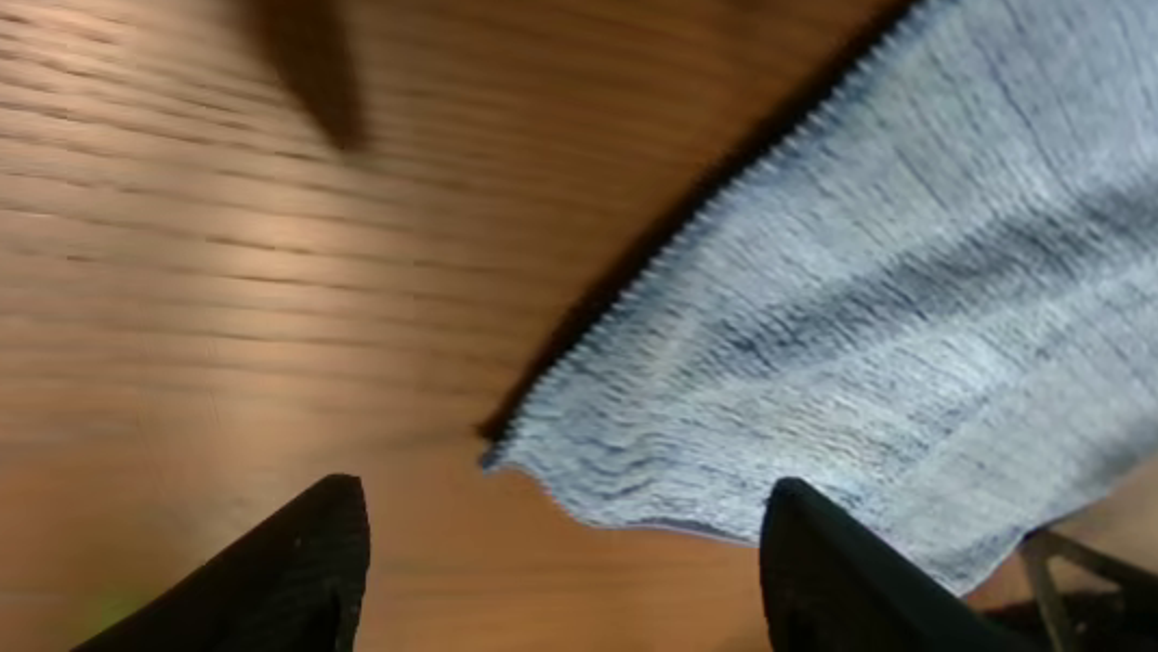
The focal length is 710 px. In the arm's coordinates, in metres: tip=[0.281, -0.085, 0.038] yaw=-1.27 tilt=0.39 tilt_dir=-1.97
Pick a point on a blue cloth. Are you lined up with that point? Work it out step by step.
Blue cloth: pixel (929, 326)
Spot straight below the gripper: (472, 276)
Error right in the picture ≈ 0.122 m
Error up in the picture ≈ -0.046 m
Picture right, in the arm's axes = (cos(yaw), sin(yaw)) = (cos(-1.27), sin(-1.27)) = (0.296, -0.955)
Picture up, in the arm's axes = (-sin(yaw), cos(yaw)) = (0.955, 0.296)
Move = error right × picture right + error up × picture up = 0.122 × (0.296, -0.955) + (-0.046) × (0.955, 0.296) = (-0.008, -0.130) m
Target = tip + move = (0.281, -0.085) + (-0.008, -0.130) = (0.273, -0.215) m
Distance to move = √((-0.008)² + (-0.130)²) = 0.130 m
Lined up (within 0.02 m)? 0.130 ≥ 0.02, so no
